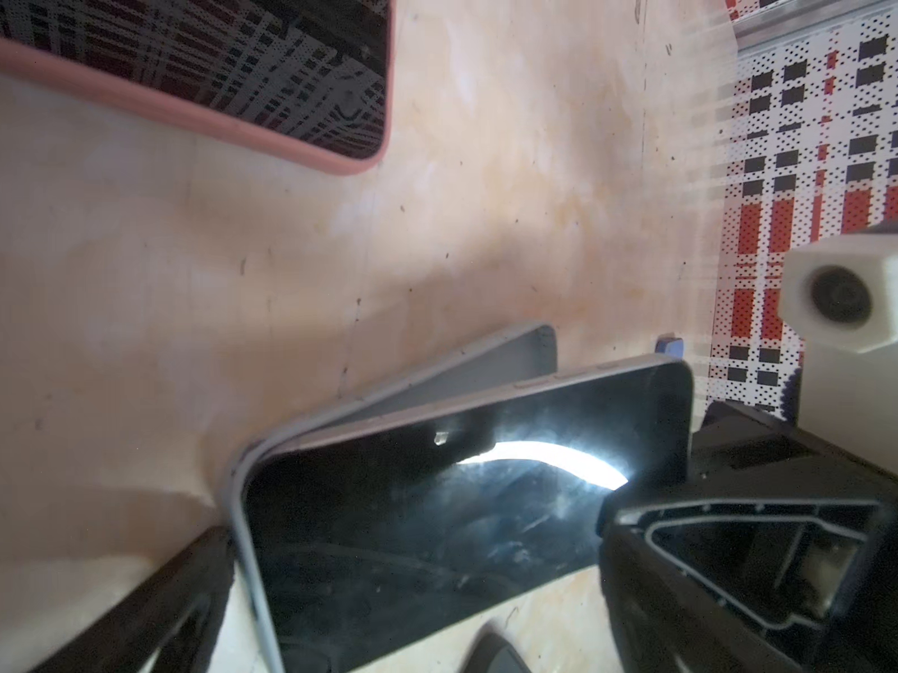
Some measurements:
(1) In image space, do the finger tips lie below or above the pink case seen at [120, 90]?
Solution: Below.
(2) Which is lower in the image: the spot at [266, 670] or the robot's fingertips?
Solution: The spot at [266, 670].
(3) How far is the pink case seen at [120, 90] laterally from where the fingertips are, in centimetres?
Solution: Left 5.3 centimetres.
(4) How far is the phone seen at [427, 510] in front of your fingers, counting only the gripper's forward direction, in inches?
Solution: 0.6 inches.
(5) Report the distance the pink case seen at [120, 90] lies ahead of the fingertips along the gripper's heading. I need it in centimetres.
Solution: 2.1 centimetres.
